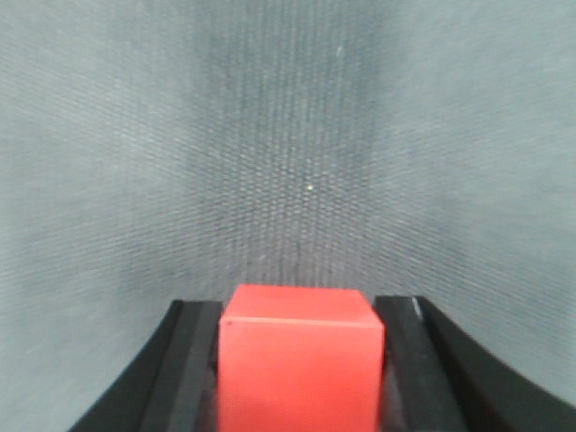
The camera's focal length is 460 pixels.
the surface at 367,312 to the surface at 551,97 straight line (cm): 9.0
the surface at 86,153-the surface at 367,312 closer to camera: surface at 367,312
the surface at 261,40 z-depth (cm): 13.4
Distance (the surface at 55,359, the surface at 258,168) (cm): 8.1
